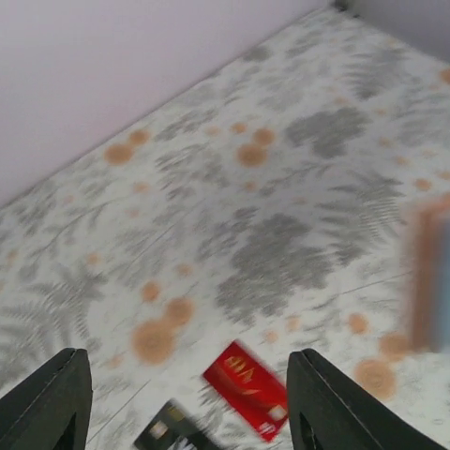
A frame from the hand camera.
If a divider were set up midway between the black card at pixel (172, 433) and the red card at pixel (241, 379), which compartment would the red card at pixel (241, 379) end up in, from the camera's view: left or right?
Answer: right
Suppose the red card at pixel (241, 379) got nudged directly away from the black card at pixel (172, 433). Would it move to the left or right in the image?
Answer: right
